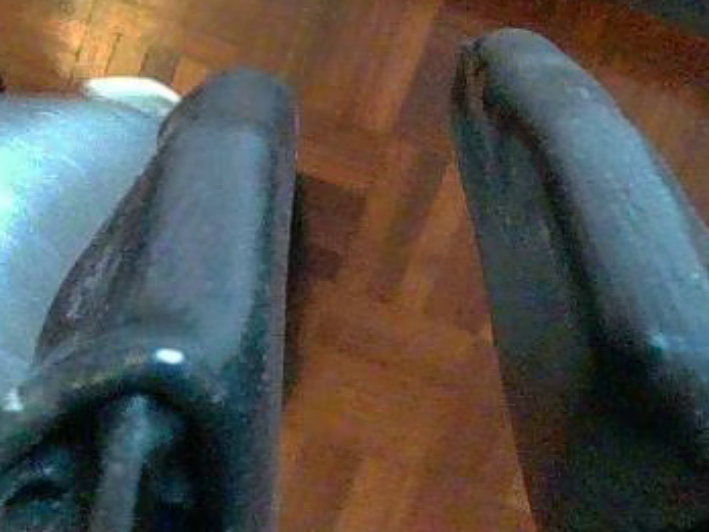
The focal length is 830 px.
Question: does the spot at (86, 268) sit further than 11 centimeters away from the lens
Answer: Nope

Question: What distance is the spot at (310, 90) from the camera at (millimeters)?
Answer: Close to 672 millimeters.

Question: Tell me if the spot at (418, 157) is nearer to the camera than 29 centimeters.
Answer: Nope

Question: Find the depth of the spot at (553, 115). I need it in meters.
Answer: It's about 0.071 meters away.

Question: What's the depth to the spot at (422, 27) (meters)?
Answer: 0.666 meters or so.

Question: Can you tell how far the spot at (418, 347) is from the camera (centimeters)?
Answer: Its depth is about 73.6 centimeters.

